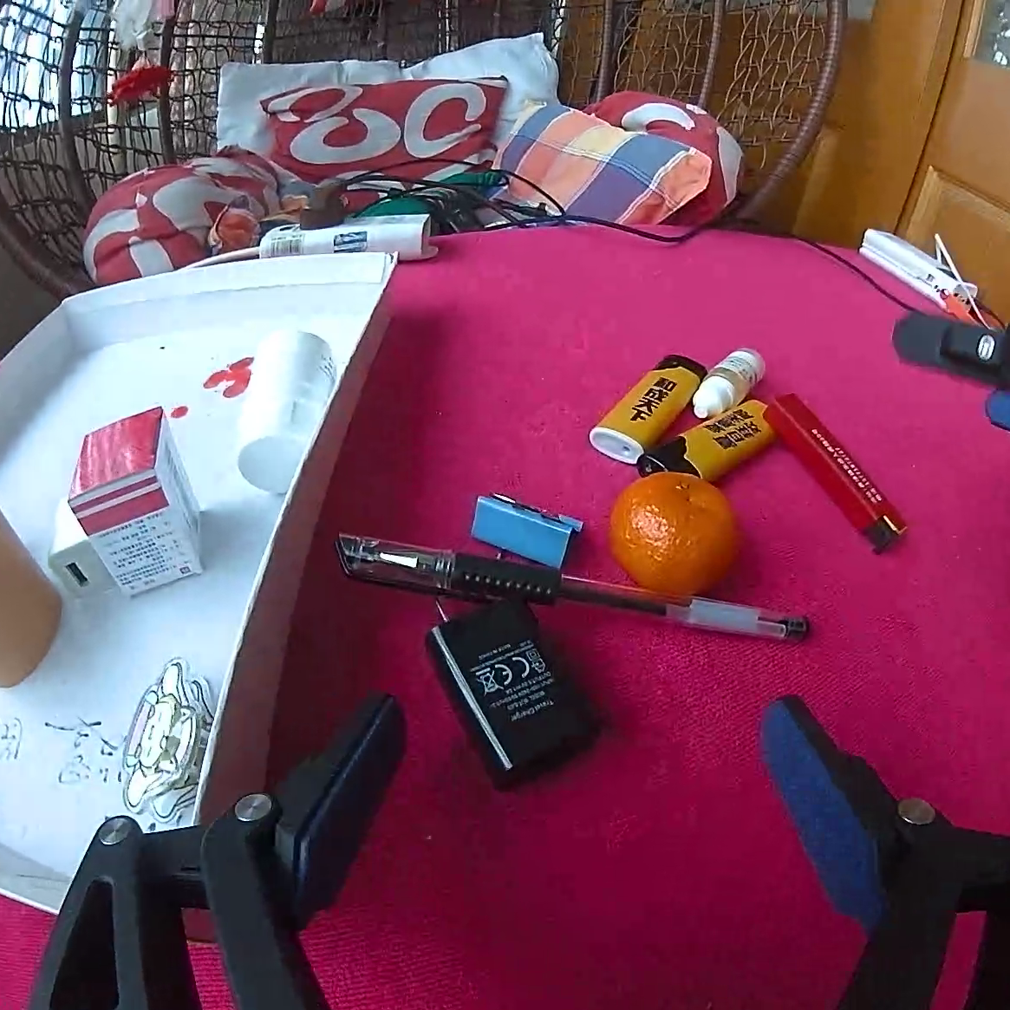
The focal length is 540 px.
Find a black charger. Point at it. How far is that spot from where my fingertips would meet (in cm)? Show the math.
Where the fingertips would meet: at (580, 707), depth: about 13.1 cm
Black charger: at (528, 718), depth: about 12.2 cm
Ahead = object depth - fingertip depth = 12.2 - 13.1 = -0.9 cm
Right of the fingertips: about -1.2 cm
Down from the fingertips: about 0.1 cm
Total distance = sqrt(ahead^2 + right^2 + down^2) = sqrt((-0.9)^2 + (-1.2)^2 + 0.1^2) = 1.5 cm
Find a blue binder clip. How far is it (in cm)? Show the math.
Location: (504, 522)
Edge pixels: (474, 513), (568, 544)
Apparent span = sqrt((568 - 474)^2 + (544 - 513)^2) = 99 px
True span: about 3.2 cm
Depth = focal length * true span / apparent span = 540 * 3.2 / 99 = 17.5 cm
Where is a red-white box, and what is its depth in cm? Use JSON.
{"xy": [133, 503], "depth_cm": 11.3}
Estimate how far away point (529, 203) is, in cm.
50.7
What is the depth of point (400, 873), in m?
0.110
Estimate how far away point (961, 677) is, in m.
0.165
